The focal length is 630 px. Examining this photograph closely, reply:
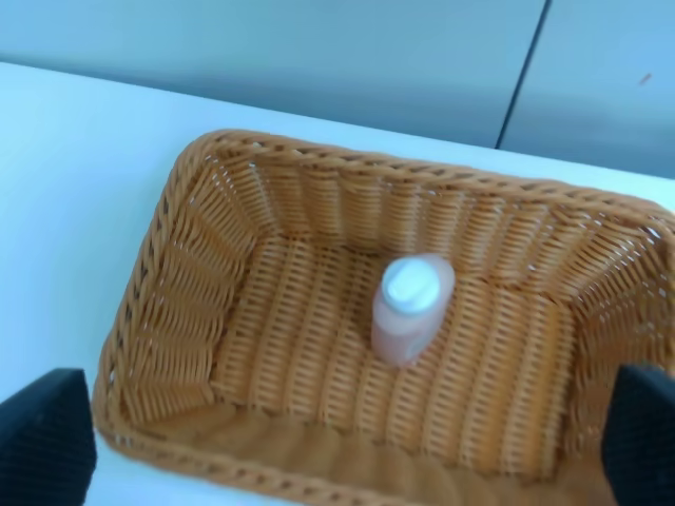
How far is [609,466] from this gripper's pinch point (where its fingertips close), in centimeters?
4.9

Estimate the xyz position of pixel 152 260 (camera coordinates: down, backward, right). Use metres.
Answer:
(0.002, -0.346, -0.100)

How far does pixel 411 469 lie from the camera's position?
349 millimetres

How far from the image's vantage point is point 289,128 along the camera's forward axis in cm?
47.1

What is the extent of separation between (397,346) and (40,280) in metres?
0.262

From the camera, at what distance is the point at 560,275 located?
0.391m

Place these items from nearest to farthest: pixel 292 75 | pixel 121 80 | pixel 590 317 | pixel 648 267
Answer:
pixel 648 267
pixel 590 317
pixel 292 75
pixel 121 80

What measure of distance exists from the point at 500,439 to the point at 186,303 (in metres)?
0.203

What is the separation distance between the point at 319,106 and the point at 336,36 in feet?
0.291

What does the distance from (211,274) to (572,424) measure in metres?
0.235

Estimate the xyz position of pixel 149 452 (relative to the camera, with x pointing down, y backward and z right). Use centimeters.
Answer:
(9.6, -31.5, -9.2)

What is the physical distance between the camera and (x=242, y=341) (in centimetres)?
41.2

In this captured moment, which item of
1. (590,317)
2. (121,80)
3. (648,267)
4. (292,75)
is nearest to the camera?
(648,267)

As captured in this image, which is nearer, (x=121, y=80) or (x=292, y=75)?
(x=292, y=75)

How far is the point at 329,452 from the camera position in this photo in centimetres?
34.6

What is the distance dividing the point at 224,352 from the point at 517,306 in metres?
0.190

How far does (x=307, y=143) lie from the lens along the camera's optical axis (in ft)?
1.183

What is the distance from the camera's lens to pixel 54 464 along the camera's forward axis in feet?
0.323

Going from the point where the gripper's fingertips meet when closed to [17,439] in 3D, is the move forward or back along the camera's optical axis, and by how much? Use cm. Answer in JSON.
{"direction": "back", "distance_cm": 3.3}

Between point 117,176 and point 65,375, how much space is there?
387 millimetres

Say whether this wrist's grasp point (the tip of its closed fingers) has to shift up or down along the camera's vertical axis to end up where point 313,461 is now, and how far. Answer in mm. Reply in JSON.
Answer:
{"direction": "down", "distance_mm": 74}

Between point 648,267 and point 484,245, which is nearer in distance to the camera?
point 648,267

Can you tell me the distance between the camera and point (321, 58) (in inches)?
16.87

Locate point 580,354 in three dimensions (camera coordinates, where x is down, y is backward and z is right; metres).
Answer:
(0.059, -0.389, 0.148)

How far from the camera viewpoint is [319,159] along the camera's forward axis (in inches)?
14.06

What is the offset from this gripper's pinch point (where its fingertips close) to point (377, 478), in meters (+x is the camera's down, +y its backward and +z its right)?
(0.081, -0.202, 0.016)

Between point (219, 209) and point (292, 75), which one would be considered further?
point (292, 75)
